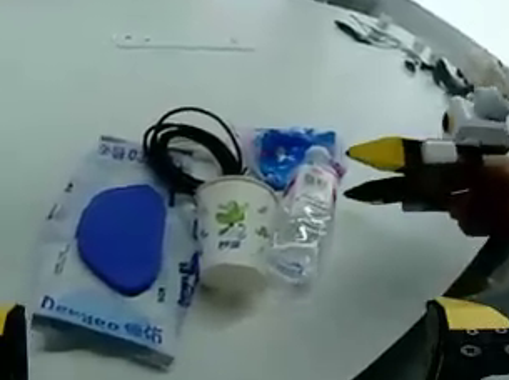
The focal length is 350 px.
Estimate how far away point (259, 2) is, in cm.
108.5
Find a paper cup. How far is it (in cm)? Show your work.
Position in the image: (237, 205)
Edges: (236, 177), (236, 295)
Apparent span = 295 - 177 = 118 px
Physical span ≈ 9.9 cm
Depth = focal length · physical span / apparent span = 350 · 9.9 / 118 = 29.4 cm
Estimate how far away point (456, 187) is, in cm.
28.0
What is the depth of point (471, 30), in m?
1.915
